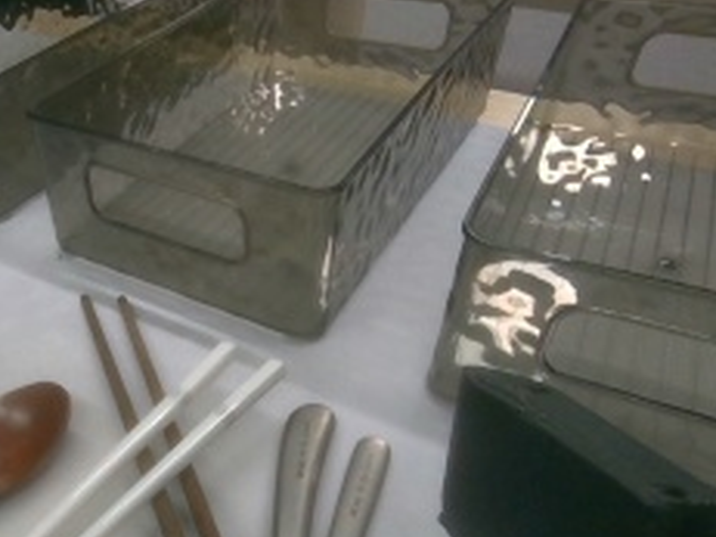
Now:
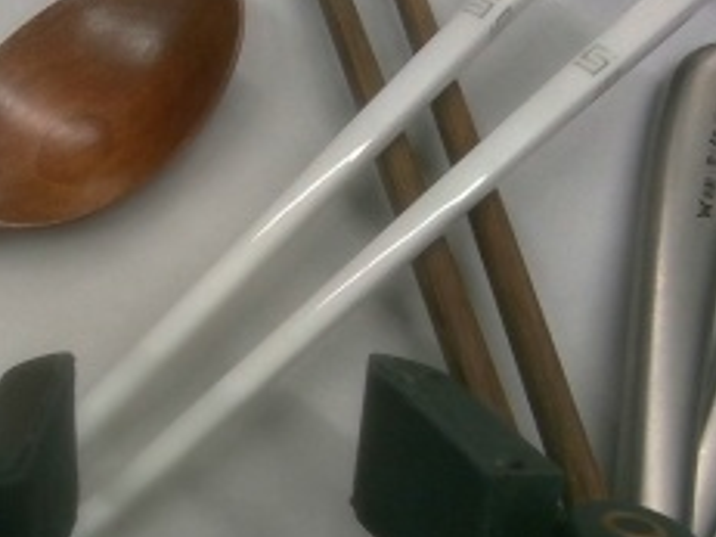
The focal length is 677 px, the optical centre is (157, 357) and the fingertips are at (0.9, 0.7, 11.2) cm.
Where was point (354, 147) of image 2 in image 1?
[119, 451]
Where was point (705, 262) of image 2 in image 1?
[304, 498]
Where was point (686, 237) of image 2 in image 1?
[293, 488]
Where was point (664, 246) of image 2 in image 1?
[283, 493]
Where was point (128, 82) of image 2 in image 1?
[15, 437]
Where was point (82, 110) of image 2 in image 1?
out of view
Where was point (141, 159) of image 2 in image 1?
[18, 471]
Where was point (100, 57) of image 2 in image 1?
[1, 426]
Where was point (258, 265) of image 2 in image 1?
[72, 511]
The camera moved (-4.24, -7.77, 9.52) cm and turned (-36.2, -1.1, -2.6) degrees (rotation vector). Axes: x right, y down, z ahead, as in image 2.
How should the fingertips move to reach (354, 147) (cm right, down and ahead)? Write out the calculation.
Match in image 1: (119, 451)
Lens distortion: small
Corrected for the turn = (119, 451) rotated by (36.2, 1.1, 2.6) degrees = (135, -9)
Shift in x = 135 - 354 = -219 px
Pixels from centre = 135 - 157 = -22 px
Depth = (focal length * move right - pixels from centre * move ahead) / shift = (677 * (-4.24) - (-22) * 9.52) / (-219) = (-2870.48 - (-209.44)) / (-219) = -2661.04 / (-219) = 12.2 cm
Right of the camera = (x - centre x) * depth / focal length = (354 - 157) * 12.2 / 677 = 3.6 cm
Down from the camera = (y - centre y) * depth / focal length = (147 - 357) * 12.2 / 677 = -3.8 cm
Offset = (right, down, depth) - fingertips = (3.6, -3.8, 12.2) - (0.9, 0.7, 11.2) = (2.7, -4.5, 1.0) cm
Would closing now pinch that exact spot? no
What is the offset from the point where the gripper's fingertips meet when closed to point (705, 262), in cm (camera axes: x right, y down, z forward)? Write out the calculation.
Match in image 1: (304, 498)
Lens distortion: small
Corrected for the turn = (304, 498) rotated by (36.2, 1.1, 2.6) degrees = (333, 57)
Shift in x = 333 - 705 = -372 px
Pixels from centre = 333 - 157 = 176 px
Depth = (focal length * move right - pixels from centre * move ahead) / shift = (677 * (-4.24) - 176 * 9.52) / (-372) = (-2870.48 - 1675.52) / (-372) = -4546 / (-372) = 12.2 cm
Right of the camera = (x - centre x) * depth / focal length = (705 - 157) * 12.2 / 677 = 9.9 cm
Down from the camera = (y - centre y) * depth / focal length = (262 - 357) * 12.2 / 677 = -1.7 cm
Offset = (right, down, depth) - fingertips = (9.9, -1.7, 12.2) - (0.9, 0.7, 11.2) = (9.0, -2.4, 1.0) cm
Would closing now pinch that exact spot? no
